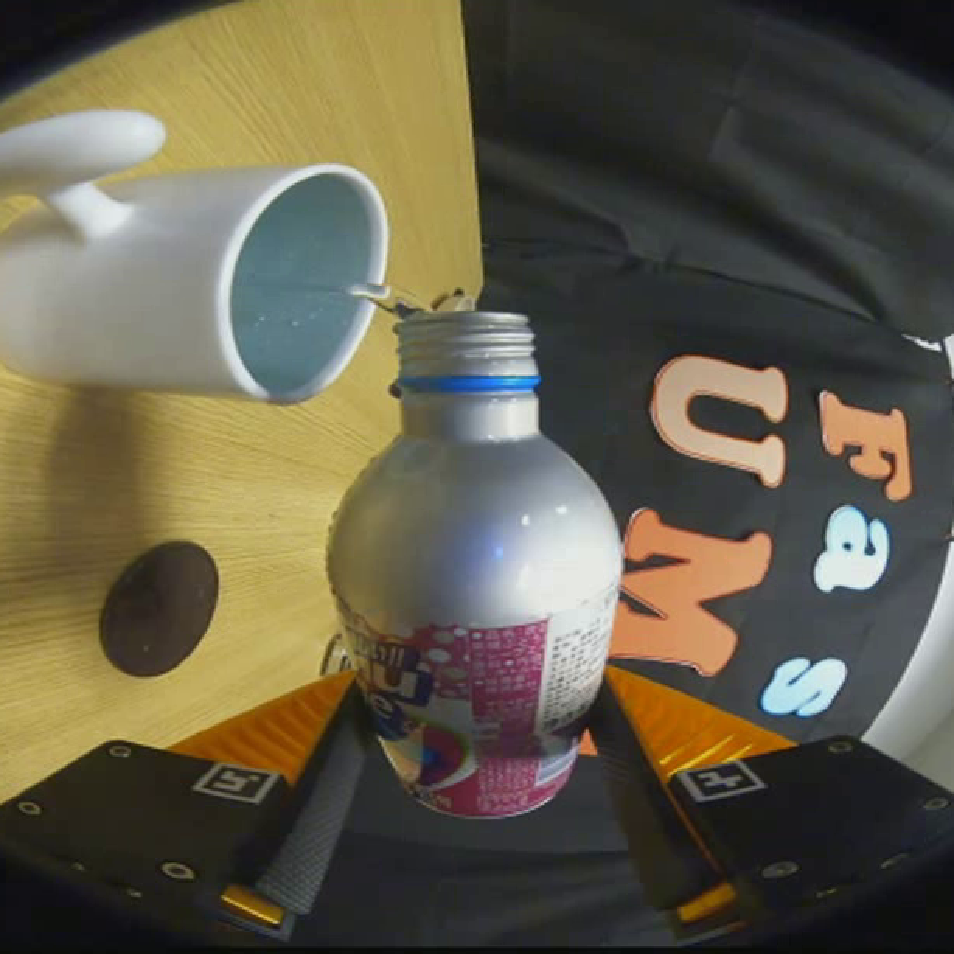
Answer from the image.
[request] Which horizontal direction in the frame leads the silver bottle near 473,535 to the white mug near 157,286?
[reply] left
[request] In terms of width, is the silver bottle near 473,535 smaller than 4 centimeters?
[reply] No.
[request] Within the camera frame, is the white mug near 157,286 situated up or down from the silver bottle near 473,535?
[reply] up
